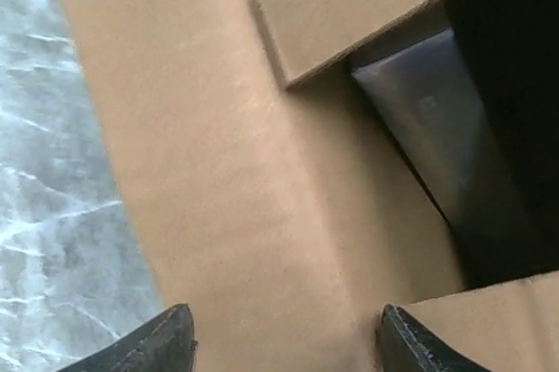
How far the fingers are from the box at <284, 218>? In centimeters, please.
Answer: About 2.8 centimeters
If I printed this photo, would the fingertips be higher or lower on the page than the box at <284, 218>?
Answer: Lower
